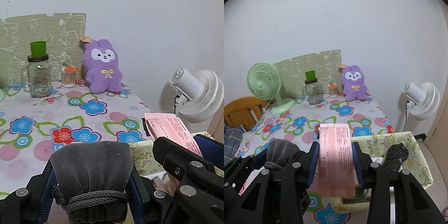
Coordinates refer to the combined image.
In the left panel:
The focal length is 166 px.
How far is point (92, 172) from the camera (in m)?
0.089
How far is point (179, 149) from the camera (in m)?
0.092
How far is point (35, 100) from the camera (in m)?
0.540
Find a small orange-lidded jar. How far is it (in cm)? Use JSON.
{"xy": [69, 77], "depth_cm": 60.9}
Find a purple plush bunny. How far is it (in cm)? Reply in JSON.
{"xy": [104, 67], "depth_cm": 57.1}
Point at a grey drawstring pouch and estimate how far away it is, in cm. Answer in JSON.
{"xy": [92, 173], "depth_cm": 8.8}
